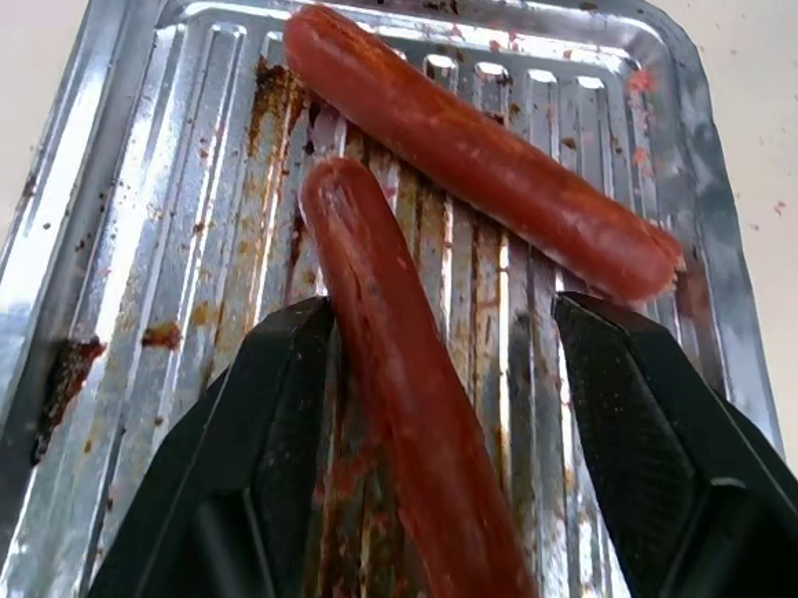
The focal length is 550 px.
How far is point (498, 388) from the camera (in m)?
0.104
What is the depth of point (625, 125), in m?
0.133
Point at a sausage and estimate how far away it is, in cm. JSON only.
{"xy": [456, 516], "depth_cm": 8.1}
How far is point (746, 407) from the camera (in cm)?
9.8
